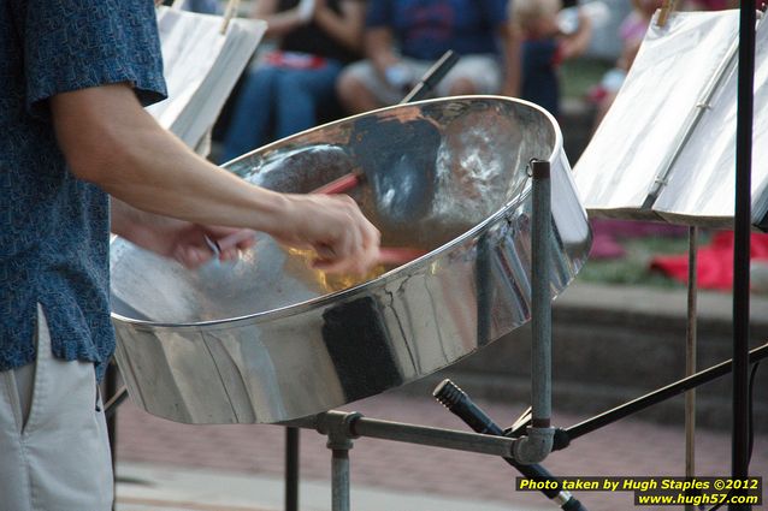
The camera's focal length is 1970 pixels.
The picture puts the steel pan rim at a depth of 7.3 feet.
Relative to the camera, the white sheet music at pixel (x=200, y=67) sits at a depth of 10.0 feet.
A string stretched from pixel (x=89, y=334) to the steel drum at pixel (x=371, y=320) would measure 1.1 feet.
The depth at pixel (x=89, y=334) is 6.8 feet.
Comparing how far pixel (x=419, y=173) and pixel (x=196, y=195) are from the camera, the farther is pixel (x=419, y=173).
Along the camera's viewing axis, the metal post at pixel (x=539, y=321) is 7.5 feet out.
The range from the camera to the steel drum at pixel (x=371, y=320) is 7.3 feet.
